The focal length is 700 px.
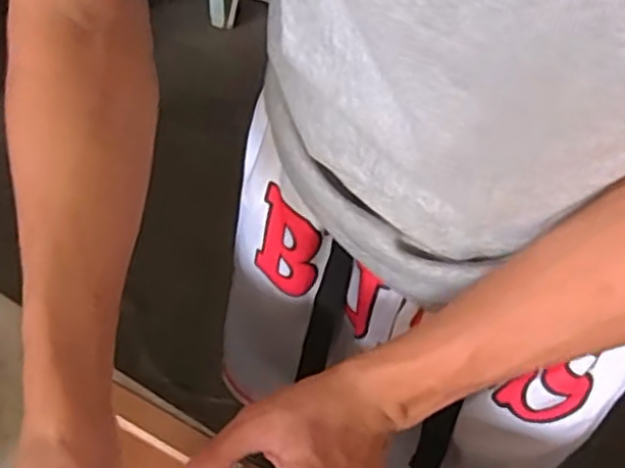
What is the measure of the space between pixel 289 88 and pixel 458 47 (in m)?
0.199

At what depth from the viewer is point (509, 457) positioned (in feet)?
1.709

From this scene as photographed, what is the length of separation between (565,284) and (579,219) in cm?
3.7

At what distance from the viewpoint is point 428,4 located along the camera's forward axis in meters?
0.247

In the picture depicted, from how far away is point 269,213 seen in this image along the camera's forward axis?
0.524m

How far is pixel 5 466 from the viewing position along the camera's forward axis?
0.411 m

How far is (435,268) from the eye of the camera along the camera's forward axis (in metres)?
0.405

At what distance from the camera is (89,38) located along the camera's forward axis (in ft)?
1.162

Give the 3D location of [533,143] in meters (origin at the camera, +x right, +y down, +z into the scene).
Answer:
(0.087, -0.035, 0.296)

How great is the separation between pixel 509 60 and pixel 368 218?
0.179 meters

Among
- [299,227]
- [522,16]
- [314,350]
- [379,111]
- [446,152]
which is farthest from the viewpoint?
[314,350]

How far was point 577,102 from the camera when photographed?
0.878 ft

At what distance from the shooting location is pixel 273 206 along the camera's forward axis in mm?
517

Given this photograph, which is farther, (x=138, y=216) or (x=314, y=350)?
(x=314, y=350)

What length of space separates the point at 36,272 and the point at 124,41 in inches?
5.15

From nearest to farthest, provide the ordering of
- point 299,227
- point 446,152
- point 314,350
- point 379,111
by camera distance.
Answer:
point 446,152
point 379,111
point 299,227
point 314,350

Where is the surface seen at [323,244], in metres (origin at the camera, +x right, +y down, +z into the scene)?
(0.007, 0.009, 0.512)

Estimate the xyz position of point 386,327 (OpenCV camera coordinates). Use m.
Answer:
(0.050, 0.066, 0.489)

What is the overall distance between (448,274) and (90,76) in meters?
0.218

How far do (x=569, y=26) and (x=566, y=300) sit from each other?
149mm

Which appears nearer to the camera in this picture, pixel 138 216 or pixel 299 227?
pixel 138 216

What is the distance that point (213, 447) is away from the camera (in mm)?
379

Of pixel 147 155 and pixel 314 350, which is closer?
pixel 147 155
